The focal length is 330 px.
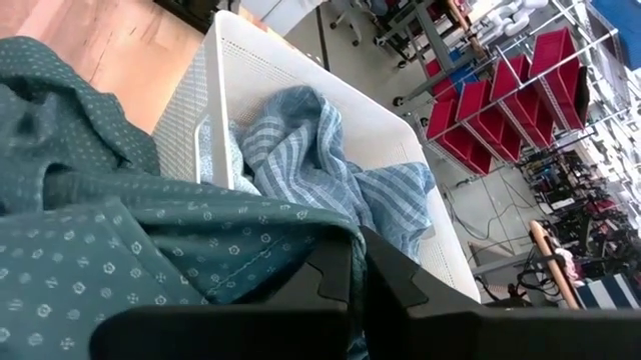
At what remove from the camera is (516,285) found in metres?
2.463

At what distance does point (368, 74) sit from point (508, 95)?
4.506 ft

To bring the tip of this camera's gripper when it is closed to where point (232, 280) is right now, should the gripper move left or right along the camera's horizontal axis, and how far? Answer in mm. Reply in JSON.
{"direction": "left", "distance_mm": 43}

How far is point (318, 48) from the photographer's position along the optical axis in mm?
2867

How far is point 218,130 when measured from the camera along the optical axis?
0.238 metres

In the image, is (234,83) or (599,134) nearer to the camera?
(234,83)

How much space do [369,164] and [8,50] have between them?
0.435 metres

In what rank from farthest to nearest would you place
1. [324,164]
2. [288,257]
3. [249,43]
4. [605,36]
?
[605,36] → [324,164] → [249,43] → [288,257]

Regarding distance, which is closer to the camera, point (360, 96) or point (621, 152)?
point (360, 96)

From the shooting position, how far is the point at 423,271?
0.072 meters

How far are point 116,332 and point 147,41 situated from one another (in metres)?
0.591

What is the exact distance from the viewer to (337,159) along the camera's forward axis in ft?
1.264

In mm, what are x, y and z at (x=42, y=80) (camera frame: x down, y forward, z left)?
(-89, 280, 245)

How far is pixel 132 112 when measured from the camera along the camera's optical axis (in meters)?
0.435

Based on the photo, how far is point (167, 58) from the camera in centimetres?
52.4

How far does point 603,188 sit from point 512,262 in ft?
7.080

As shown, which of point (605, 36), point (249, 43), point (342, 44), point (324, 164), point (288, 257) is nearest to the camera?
point (288, 257)

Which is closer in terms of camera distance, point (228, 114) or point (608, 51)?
point (228, 114)

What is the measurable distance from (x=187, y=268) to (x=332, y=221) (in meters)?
0.059

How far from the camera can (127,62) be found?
1.531ft

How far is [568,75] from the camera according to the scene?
264.0cm

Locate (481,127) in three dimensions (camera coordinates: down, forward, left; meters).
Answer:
(-0.509, 2.969, -1.464)

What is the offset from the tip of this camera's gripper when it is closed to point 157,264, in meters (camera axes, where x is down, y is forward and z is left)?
(0.011, 0.008, 0.071)

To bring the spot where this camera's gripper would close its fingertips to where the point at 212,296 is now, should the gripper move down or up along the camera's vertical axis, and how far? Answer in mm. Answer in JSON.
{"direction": "down", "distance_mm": 24}

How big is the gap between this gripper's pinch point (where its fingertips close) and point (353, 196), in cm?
28.0

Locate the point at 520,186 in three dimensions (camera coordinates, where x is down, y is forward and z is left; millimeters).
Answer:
(60, 4917, -3028)

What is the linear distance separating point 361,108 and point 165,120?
247 millimetres
